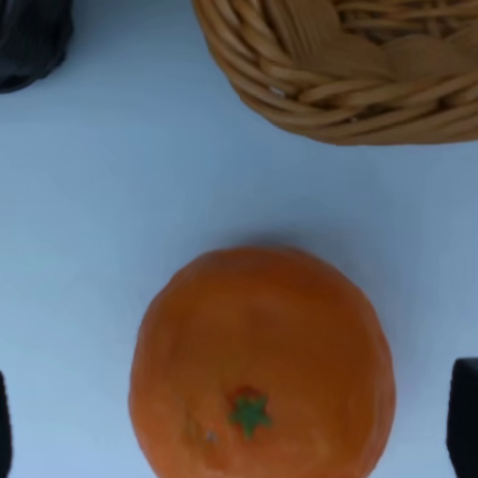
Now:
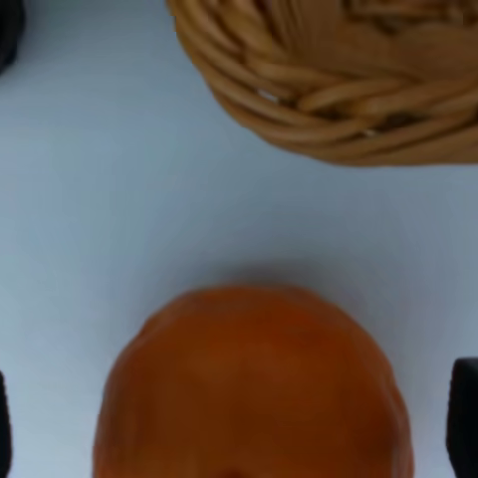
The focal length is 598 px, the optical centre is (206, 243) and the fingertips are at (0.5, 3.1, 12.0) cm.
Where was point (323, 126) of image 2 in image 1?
[317, 114]
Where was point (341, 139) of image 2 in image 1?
[331, 124]
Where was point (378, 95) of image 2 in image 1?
[360, 90]
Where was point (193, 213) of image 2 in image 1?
[212, 190]
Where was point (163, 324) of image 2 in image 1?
[187, 276]
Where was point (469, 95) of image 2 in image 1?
[432, 90]
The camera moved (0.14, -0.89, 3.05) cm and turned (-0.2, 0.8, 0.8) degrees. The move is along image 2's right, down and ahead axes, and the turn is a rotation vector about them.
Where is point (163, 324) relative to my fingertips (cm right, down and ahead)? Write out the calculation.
Match in image 1: (187, 276)
Lens distortion: small
With the camera's turn undone = (187, 276) rotated by (0.2, -0.8, -0.8) degrees = (179, 274)
Parallax in y = 274 - 324 = -50 px
Pixels from centre = 274 - 243 = 31 px
Depth = (focal length * move down - pixels from centre * move ahead) / parallax = (598 * (-0.89) - 31 * 3.05) / (-50) = (-532.22 - 94.55) / (-50) = -626.77 / (-50) = 12.5 cm
Right of the camera = (x - centre x) * depth / focal length = (163 - 206) * 12.5 / 598 = -0.9 cm
Down from the camera = (y - centre y) * depth / focal length = (324 - 243) * 12.5 / 598 = 1.7 cm
Offset = (right, down, depth) - fingertips = (-0.9, 1.7, 12.5) - (0.5, 3.1, 12.0) = (-1.4, -1.4, 0.5) cm
Is that point where the fingertips would close? maybe
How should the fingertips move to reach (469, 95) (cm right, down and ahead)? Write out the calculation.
Match in image 1: (432, 90)
Lens distortion: small
With the camera's turn undone = (432, 90) rotated by (0.2, -0.8, -0.8) degrees = (421, 85)
Parallax in x = 421 - 469 = -48 px
Pixels from centre = 421 - 206 = 215 px
Depth = (focal length * move right - pixels from centre * move ahead) / parallax = (598 * 0.14 - 215 * 3.05) / (-48) = (83.72 - 655.75) / (-48) = -572.03 / (-48) = 11.9 cm
Right of the camera = (x - centre x) * depth / focal length = (469 - 206) * 11.9 / 598 = 5.2 cm
Down from the camera = (y - centre y) * depth / focal length = (95 - 243) * 11.9 / 598 = -2.9 cm
Offset = (right, down, depth) - fingertips = (5.2, -2.9, 11.9) - (0.5, 3.1, 12.0) = (4.7, -6.0, -0.1) cm
Is that point where the fingertips would close? no
